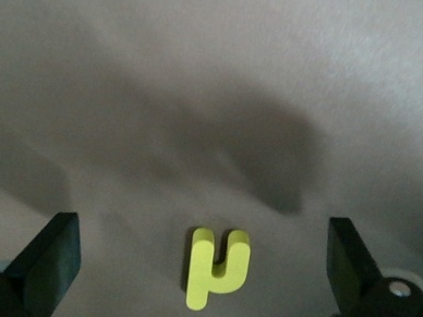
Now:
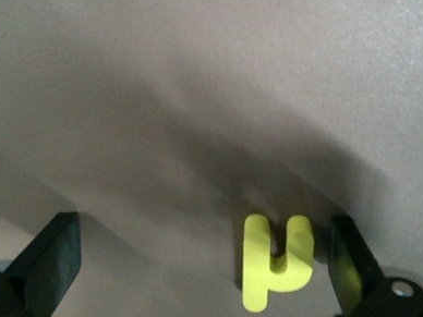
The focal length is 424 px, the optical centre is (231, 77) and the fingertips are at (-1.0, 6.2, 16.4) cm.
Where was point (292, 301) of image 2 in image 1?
[227, 301]
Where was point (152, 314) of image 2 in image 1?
[106, 308]
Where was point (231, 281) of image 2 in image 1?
[178, 282]
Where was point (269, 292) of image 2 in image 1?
[209, 293]
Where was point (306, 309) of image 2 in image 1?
[238, 309]
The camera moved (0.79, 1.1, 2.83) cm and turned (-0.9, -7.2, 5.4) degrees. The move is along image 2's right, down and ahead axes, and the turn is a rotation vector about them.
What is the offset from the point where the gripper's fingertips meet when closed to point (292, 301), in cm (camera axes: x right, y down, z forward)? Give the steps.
In image 1: (227, 301)
Lens distortion: small
Corrected for the turn = (227, 301) rotated by (0.9, 7.2, -5.4) degrees = (301, 292)
Parallax in x = 301 - 292 = 9 px, too small to triangulate
Depth ≈ 15.0 cm
Right of the camera = (x - centre x) · depth / focal length = (292 - 231) · 15.0 / 424 = 2.2 cm
Down from the camera = (y - centre y) · depth / focal length = (301 - 77) · 15.0 / 424 = 7.9 cm
From the fingertips = (right, down, depth) - fingertips = (2.2, 7.9, 15.0) - (-1.0, 6.2, 16.4) = (3.2, 1.7, -1.4) cm
Would closing now pinch that exact spot? maybe
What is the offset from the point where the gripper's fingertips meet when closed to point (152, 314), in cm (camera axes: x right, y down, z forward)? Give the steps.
In image 1: (106, 308)
Lens distortion: small
Corrected for the turn = (106, 308) rotated by (0.9, 7.2, -5.4) degrees = (184, 302)
Parallax in x = 184 - 152 = 32 px
Pixels from centre = 184 - 231 = -47 px
Depth = (focal length · move right - pixels from centre · move ahead) / parallax = (424 · 0.79 - (-47) · 2.83) / 32 = (334.96 - (-133.01)) / 32 = 467.97 / 32 = 14.6 cm
Right of the camera = (x - centre x) · depth / focal length = (152 - 231) · 14.6 / 424 = -2.7 cm
Down from the camera = (y - centre y) · depth / focal length = (314 - 77) · 14.6 / 424 = 8.2 cm
From the fingertips = (right, down, depth) - fingertips = (-2.7, 8.2, 14.6) - (-1.0, 6.2, 16.4) = (-1.7, 2.0, -1.8) cm
Would closing now pinch that exact spot? no
